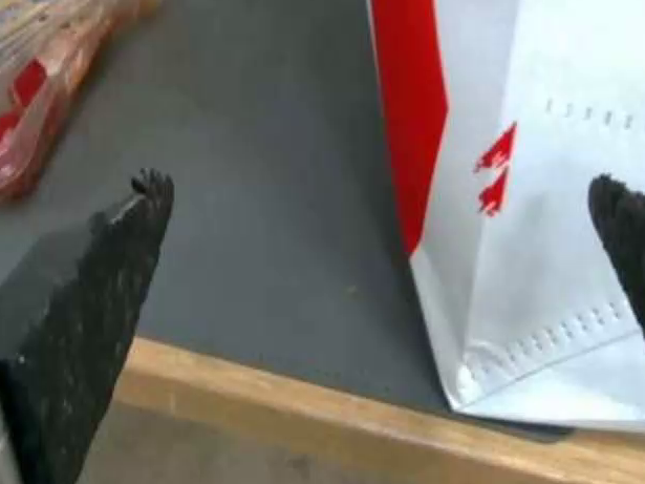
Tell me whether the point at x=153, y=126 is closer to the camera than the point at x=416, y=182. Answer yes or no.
No.
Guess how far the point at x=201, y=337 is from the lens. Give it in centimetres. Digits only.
21.8
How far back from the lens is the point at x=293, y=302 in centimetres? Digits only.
22.7
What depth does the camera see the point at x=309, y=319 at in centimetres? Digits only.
22.2
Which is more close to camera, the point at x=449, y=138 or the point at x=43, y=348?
point at x=43, y=348
